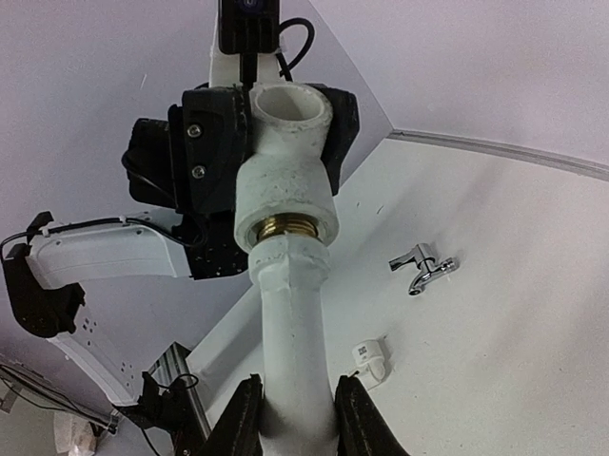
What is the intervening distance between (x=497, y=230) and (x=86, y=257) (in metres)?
0.519

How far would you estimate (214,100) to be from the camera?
14.3cm

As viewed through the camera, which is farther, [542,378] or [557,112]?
[557,112]

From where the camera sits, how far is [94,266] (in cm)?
28.1

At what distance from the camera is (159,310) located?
0.656m

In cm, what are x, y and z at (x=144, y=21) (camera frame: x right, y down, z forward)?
(-28.1, -38.0, 47.3)

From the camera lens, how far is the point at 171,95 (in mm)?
545

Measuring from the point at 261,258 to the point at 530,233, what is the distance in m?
0.431

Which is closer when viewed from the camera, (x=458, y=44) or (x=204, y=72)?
(x=458, y=44)

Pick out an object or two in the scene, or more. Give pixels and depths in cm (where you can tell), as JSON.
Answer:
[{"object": "silver tap", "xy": [423, 269], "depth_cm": 44.5}, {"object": "loose white fitting", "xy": [370, 356], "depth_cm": 39.0}, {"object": "brass threaded ring", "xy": [286, 229]}, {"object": "pipe", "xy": [290, 332], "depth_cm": 9.0}]

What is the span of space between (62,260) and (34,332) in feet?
0.404

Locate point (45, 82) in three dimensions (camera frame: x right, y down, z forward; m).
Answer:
(-0.446, -0.259, 0.420)

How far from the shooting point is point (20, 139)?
1.401 feet

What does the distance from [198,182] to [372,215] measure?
0.495 meters

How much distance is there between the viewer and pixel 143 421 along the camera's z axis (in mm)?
459

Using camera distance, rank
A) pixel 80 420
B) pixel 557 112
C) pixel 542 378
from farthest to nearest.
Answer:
pixel 80 420
pixel 557 112
pixel 542 378

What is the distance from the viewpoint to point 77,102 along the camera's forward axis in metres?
0.463

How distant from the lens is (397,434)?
1.077 feet
